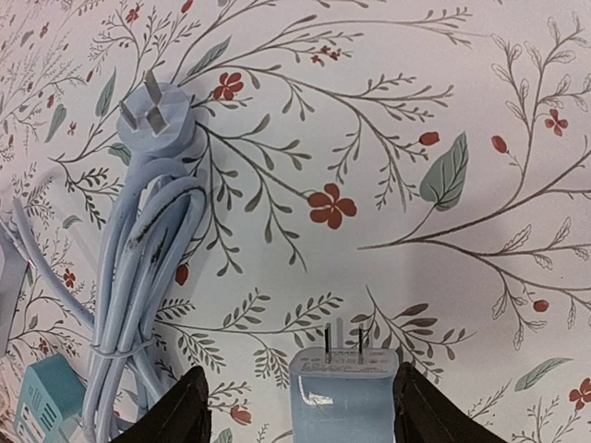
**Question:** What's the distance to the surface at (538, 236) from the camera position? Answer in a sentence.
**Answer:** The camera's distance to the surface at (538, 236) comes out to 0.105 m.

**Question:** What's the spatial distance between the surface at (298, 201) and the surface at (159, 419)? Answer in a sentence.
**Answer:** The straight-line distance between the surface at (298, 201) and the surface at (159, 419) is 0.096 m.

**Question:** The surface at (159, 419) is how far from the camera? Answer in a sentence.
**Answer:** The distance between the lens and the surface at (159, 419) is 0.061 m.

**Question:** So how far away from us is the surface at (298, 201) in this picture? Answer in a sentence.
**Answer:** The depth at the surface at (298, 201) is 0.131 m.

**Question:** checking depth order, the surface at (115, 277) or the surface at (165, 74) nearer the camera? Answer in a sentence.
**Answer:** Measured from the camera, the closer of the surface at (115, 277) and the surface at (165, 74) is the surface at (115, 277).

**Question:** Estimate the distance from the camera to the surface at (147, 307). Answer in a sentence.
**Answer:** The depth at the surface at (147, 307) is 0.131 m.

